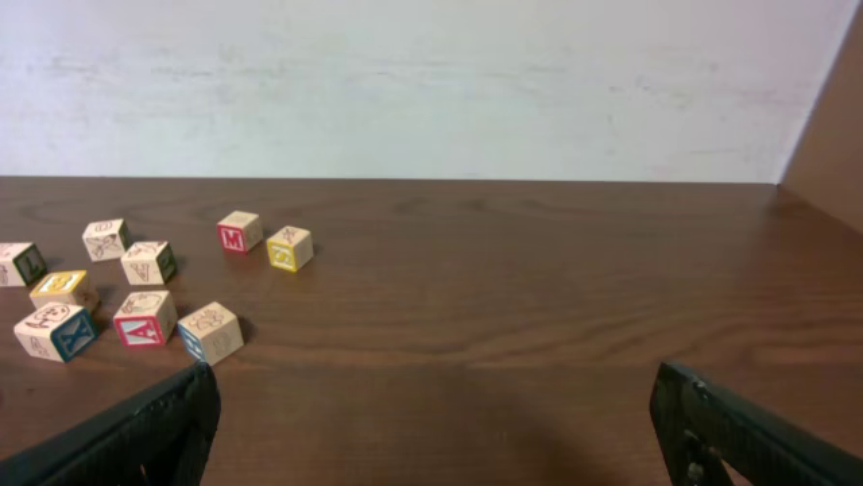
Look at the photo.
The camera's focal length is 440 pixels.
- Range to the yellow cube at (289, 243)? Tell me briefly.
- The depth of the yellow cube at (289, 243) is 40.7 centimetres.
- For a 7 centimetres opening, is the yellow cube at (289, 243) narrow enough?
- yes
